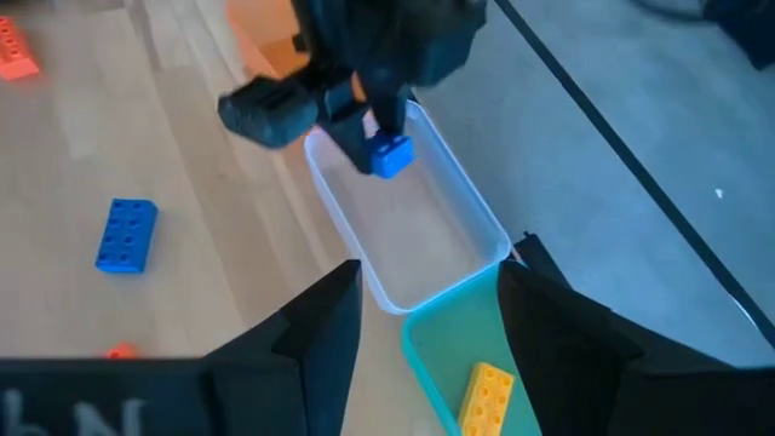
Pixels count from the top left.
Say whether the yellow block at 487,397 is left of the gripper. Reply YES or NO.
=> NO
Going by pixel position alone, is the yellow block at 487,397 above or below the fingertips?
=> below
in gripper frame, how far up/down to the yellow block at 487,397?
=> 21.1 cm down
